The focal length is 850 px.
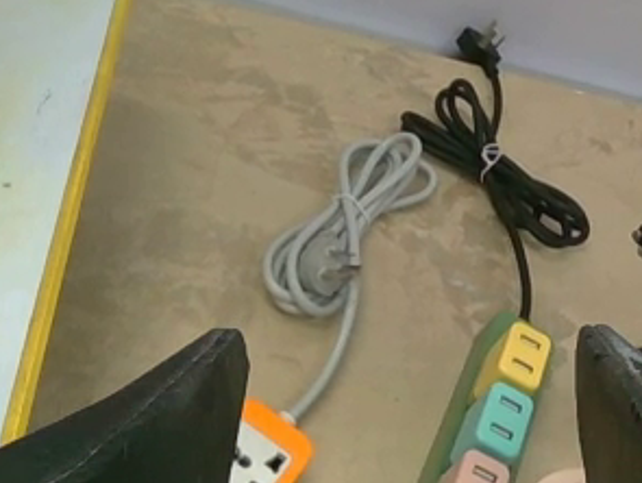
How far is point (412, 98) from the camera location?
68.3cm

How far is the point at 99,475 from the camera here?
0.089 meters

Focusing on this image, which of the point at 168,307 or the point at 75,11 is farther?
the point at 168,307

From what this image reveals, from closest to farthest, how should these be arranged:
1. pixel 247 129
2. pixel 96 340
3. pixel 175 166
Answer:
pixel 96 340 < pixel 175 166 < pixel 247 129

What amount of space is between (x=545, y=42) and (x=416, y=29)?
12.5cm

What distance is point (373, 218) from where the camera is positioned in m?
0.590

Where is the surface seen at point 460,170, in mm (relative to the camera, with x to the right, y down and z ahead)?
(108, -55, 646)

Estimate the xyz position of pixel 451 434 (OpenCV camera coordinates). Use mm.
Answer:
(74, 108, 477)

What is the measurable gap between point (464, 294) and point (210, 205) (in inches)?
7.04

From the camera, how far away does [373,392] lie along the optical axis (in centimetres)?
51.0

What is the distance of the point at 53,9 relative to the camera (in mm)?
440

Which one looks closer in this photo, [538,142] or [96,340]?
[96,340]

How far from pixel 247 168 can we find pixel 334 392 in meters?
0.170

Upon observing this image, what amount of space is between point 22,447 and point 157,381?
2.3cm

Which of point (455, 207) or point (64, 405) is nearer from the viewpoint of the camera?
point (64, 405)

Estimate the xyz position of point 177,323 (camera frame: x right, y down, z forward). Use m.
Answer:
(-0.079, 0.046, 0.500)

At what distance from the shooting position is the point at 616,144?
734mm

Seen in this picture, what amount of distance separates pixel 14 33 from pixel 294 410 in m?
0.238

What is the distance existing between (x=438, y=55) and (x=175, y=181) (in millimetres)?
285

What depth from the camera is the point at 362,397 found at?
1.660ft

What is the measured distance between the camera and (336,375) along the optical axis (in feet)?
1.672

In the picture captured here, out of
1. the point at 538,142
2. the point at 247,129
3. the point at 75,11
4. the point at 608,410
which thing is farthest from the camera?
the point at 538,142

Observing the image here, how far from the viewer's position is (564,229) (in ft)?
2.030
